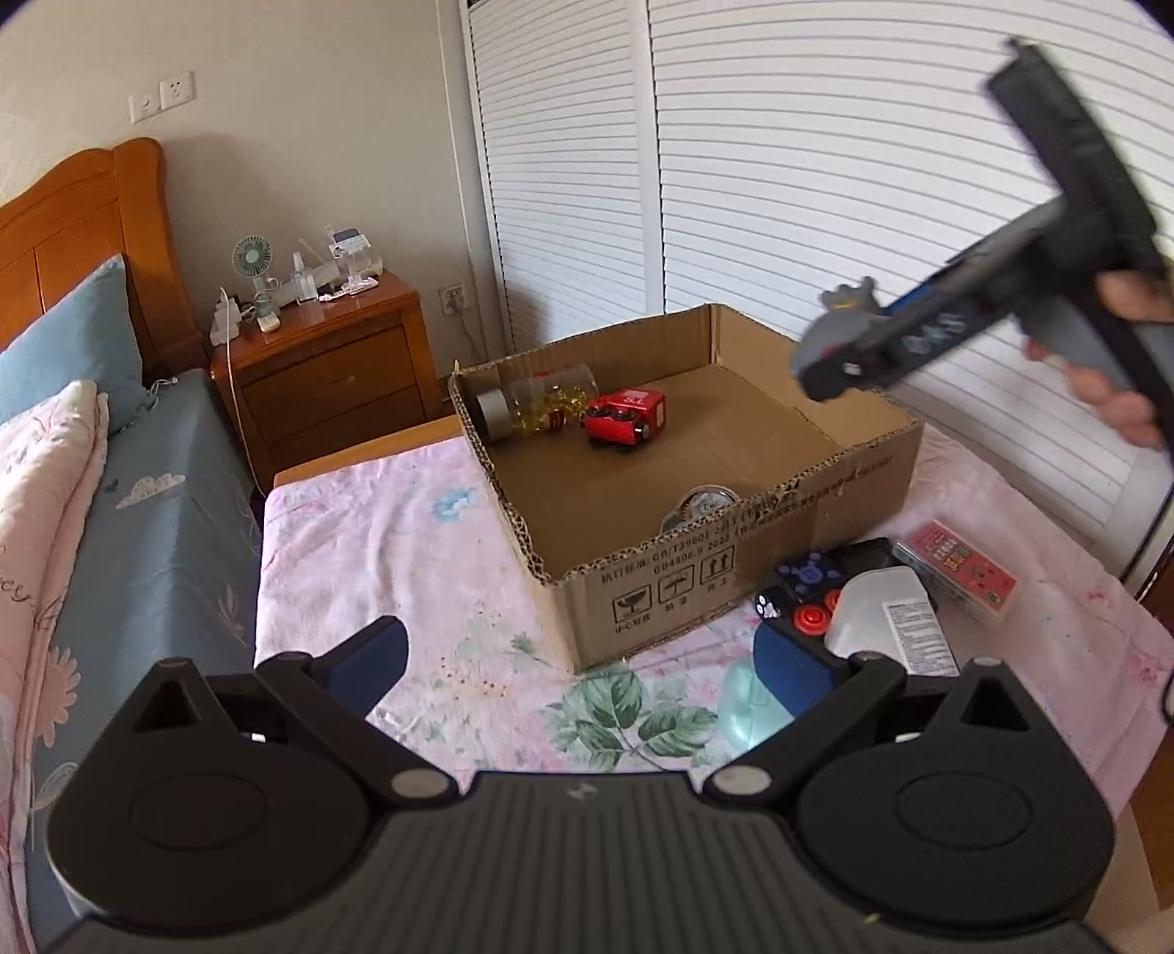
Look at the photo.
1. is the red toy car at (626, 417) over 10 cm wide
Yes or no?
No.
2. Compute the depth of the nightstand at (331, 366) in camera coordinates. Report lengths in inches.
41.4 in.
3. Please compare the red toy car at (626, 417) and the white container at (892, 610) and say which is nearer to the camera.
The white container.
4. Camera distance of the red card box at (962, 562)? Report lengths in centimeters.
28.4 cm.
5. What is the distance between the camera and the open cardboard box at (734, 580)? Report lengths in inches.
11.2 in.
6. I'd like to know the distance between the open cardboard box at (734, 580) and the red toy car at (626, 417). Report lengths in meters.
0.158 m.
